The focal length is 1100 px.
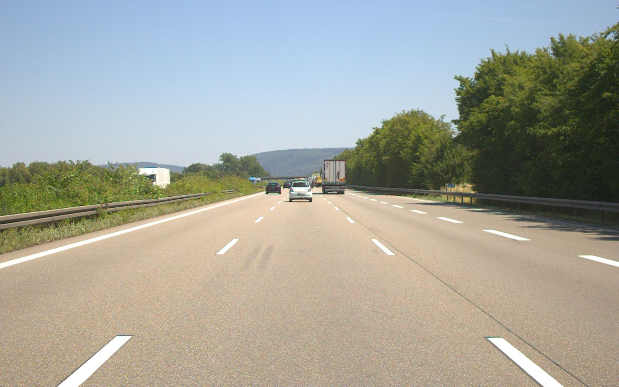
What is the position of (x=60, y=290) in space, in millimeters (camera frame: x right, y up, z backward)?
(-3417, -1385, -15273)

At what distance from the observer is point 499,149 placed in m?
67.5

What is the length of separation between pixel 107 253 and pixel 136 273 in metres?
5.24

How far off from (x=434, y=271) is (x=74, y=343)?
9351 millimetres

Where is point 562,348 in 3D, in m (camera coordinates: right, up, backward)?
(2.36, -1.46, -10.21)

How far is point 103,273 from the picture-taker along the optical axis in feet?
59.1

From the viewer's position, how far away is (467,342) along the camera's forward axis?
34.2 ft

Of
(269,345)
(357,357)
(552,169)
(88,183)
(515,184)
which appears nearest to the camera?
(357,357)

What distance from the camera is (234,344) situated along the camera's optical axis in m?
10.3

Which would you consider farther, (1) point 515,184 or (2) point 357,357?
(1) point 515,184

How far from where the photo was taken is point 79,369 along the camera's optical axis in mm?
8886

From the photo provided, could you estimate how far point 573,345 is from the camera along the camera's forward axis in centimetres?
1032

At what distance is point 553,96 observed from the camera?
167ft

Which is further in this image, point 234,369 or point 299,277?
point 299,277

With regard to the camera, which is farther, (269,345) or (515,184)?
(515,184)

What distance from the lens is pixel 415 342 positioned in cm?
1045

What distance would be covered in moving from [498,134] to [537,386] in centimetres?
6203

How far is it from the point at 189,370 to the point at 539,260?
1342 centimetres

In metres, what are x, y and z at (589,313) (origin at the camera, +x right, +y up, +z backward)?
(3.31, -1.44, -12.97)

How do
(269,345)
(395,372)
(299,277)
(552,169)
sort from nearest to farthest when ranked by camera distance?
(395,372), (269,345), (299,277), (552,169)

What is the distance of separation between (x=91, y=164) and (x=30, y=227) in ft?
43.9

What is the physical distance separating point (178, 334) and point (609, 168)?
127ft

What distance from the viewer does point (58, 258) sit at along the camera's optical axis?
2132 cm
